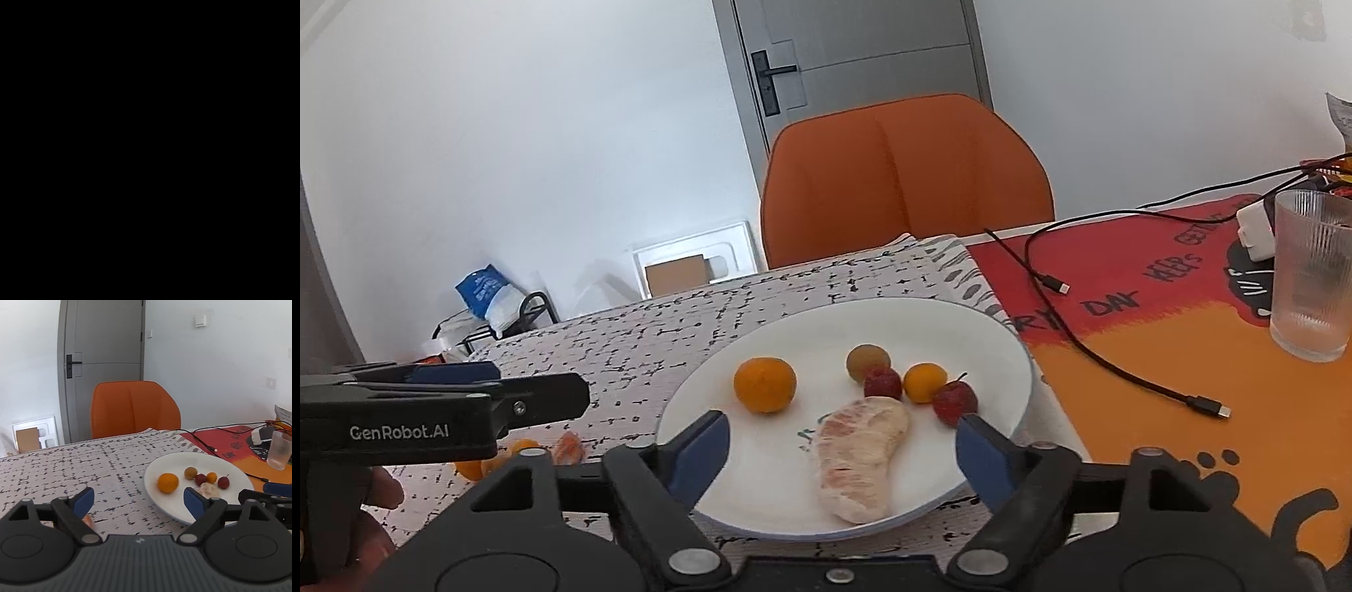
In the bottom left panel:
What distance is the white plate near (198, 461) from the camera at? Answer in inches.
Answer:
14.0
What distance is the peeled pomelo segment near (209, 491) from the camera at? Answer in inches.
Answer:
10.6
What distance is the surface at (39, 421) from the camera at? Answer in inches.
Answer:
53.7
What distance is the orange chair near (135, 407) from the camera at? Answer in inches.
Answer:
32.1
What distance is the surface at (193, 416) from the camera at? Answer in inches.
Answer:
46.3
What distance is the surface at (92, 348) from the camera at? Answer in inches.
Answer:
53.0
